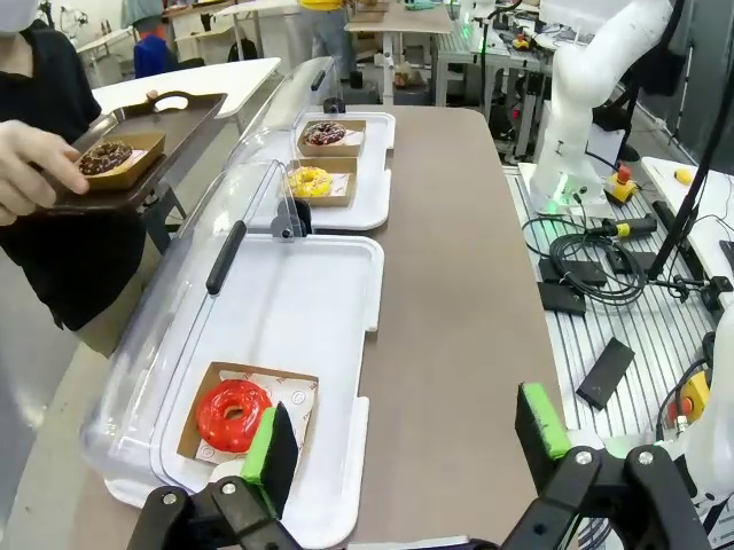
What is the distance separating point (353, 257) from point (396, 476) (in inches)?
13.81

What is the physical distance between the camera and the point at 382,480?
1.391 feet

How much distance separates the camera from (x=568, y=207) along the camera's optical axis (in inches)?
36.53

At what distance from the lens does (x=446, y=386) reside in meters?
0.52

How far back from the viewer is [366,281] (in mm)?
625

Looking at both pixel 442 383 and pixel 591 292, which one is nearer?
pixel 442 383

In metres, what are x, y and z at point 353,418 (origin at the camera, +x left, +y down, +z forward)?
(0.007, 0.157, 0.466)

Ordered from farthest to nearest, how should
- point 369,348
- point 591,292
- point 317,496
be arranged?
1. point 591,292
2. point 369,348
3. point 317,496

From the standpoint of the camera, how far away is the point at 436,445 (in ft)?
1.51

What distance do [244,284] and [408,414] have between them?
0.30m

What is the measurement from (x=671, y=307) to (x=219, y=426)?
3.134 feet

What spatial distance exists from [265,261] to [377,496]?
384 mm

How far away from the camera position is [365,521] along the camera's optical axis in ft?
1.27

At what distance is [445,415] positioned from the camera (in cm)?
49.1

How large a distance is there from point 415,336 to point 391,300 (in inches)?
2.80

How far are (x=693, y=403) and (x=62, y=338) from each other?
203.1 centimetres

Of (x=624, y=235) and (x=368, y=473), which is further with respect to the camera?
(x=624, y=235)

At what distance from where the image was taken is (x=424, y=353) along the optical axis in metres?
0.56

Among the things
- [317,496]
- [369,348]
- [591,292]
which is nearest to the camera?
[317,496]

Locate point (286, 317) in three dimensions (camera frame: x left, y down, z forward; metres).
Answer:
(0.101, 0.047, 0.560)

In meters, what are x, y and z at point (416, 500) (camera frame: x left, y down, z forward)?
(-0.062, 0.236, 0.411)

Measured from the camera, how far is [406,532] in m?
0.38

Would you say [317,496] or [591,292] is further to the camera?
[591,292]
